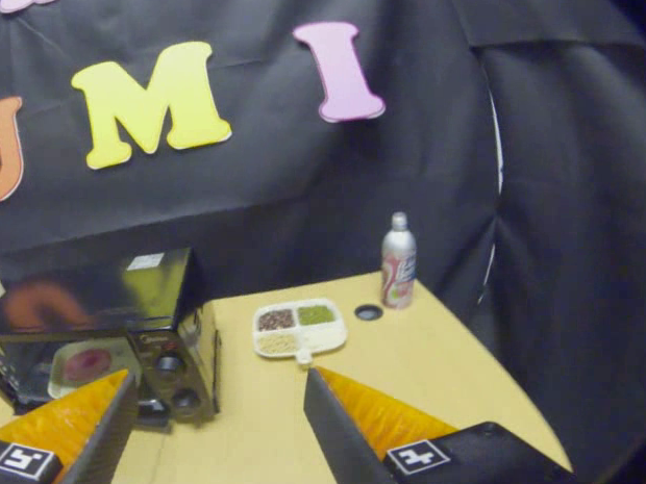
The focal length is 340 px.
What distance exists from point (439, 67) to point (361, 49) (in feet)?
0.795

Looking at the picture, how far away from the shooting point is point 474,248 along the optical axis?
978 millimetres

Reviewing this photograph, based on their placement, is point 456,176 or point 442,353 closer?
point 442,353

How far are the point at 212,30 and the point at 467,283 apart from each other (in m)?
1.079

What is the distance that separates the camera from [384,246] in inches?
24.86

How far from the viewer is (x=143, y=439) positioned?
13.35 inches

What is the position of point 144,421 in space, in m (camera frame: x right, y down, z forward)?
(-0.223, 0.287, 0.353)

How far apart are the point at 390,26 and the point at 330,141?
437 mm

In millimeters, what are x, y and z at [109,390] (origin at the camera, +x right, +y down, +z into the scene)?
(-83, 72, 106)

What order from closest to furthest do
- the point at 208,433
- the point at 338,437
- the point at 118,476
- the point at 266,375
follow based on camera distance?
the point at 338,437 → the point at 118,476 → the point at 208,433 → the point at 266,375

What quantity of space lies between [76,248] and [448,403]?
0.857 meters

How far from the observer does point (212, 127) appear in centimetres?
70.5

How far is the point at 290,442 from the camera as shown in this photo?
14.09 inches

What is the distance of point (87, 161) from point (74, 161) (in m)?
0.032

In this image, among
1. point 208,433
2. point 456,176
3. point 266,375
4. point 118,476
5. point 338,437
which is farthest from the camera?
point 456,176

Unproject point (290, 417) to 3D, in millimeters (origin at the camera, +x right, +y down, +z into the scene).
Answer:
(-26, 271, 402)

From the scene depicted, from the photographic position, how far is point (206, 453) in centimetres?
33.2

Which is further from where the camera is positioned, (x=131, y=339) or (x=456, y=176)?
(x=456, y=176)

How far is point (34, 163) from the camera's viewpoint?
1.809 feet

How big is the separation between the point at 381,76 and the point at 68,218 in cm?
88.5

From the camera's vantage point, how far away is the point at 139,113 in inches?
25.09

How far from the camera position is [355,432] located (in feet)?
0.311

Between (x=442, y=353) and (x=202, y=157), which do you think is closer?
(x=442, y=353)
